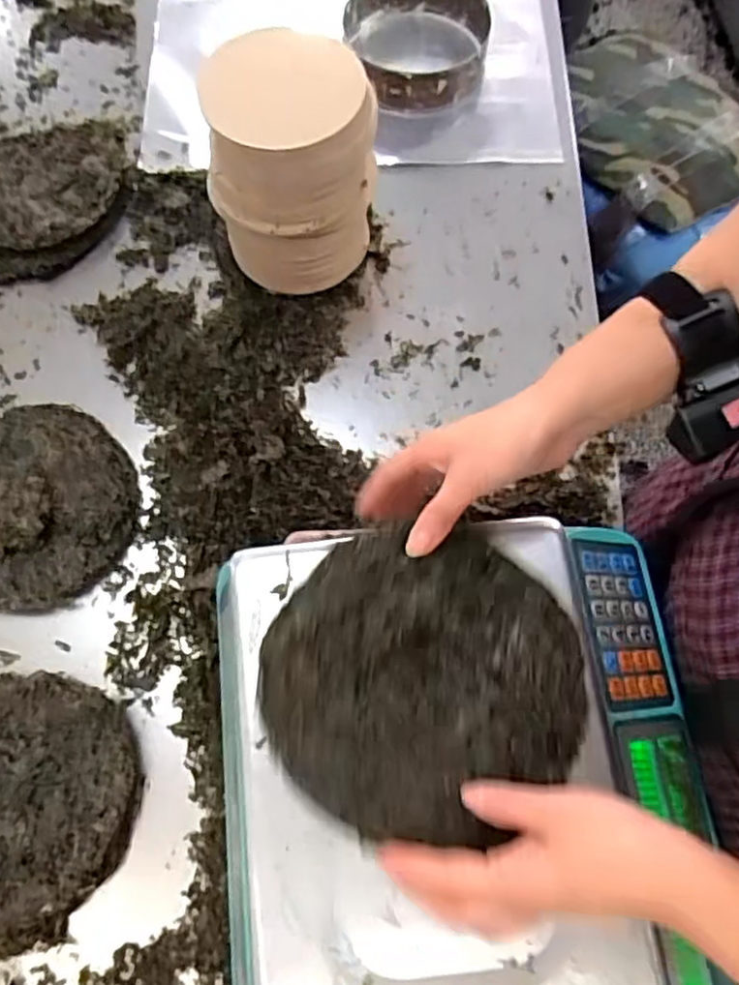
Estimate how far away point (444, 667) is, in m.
0.397
